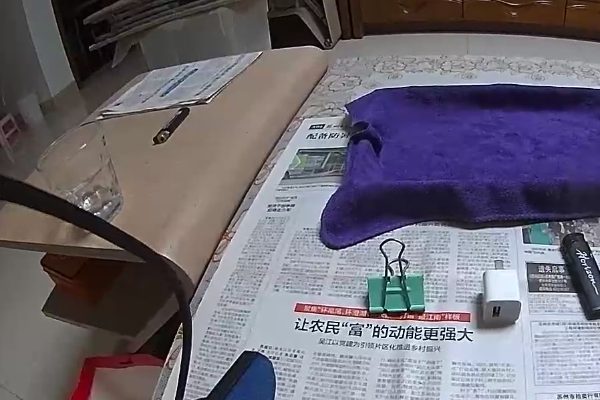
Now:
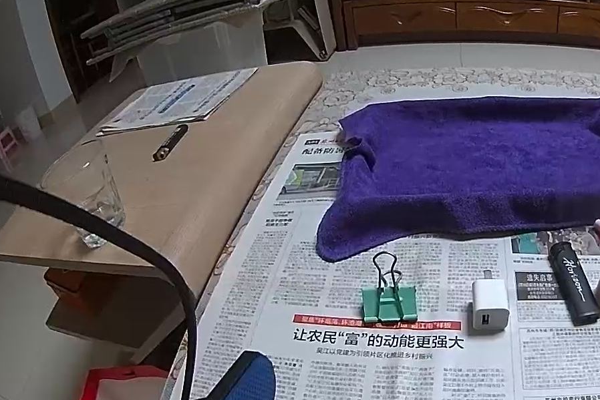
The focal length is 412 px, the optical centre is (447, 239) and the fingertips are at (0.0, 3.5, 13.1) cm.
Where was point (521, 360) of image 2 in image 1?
[533, 355]
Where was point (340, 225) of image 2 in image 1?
[345, 211]
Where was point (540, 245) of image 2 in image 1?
[552, 236]
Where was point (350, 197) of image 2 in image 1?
[356, 183]
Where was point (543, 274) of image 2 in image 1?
[555, 265]
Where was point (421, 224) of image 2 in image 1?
[429, 211]
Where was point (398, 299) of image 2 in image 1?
[405, 289]
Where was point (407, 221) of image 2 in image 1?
[415, 208]
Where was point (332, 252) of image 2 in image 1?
[336, 238]
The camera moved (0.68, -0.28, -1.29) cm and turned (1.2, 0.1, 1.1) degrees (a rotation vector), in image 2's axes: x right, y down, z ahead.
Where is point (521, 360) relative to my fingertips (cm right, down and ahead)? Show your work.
Same point in image 1: (533, 355)
Lens distortion: small
Corrected for the turn = (533, 355) rotated by (-1.2, -0.1, -1.1) degrees = (535, 363)
Shift in x = 535 - 521 = 14 px
Pixels from centre = 535 - 447 = 88 px
Depth = (focal length * move right - pixels from centre * move ahead) / shift = (412 * 0.68 - 88 * (-1.29)) / 14 = (280.16 - (-113.52)) / 14 = 393.68 / 14 = 28.1 cm
Right of the camera ~ 5.3 cm
Down from the camera ~ 8.7 cm
From the fingertips = (right, down, depth) - fingertips = (5.3, 8.7, 28.1) - (0.0, 3.5, 13.1) = (5.3, 5.2, 15.0) cm
Between the fingers? no
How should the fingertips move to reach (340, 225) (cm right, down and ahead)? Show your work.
Same point in image 1: (345, 211)
Lens distortion: small
Corrected for the turn = (345, 211) rotated by (-1.2, -0.1, -1.1) degrees = (344, 222)
Shift in x = 344 - 340 = 4 px, too small to triangulate
Estimated depth ~ 36.1 cm
Right of the camera ~ -9.6 cm
Down from the camera ~ -1.2 cm
From the fingertips = (right, down, depth) - fingertips = (-9.6, -1.2, 36.1) - (0.0, 3.5, 13.1) = (-9.6, -4.7, 23.0) cm
Between the fingers? no
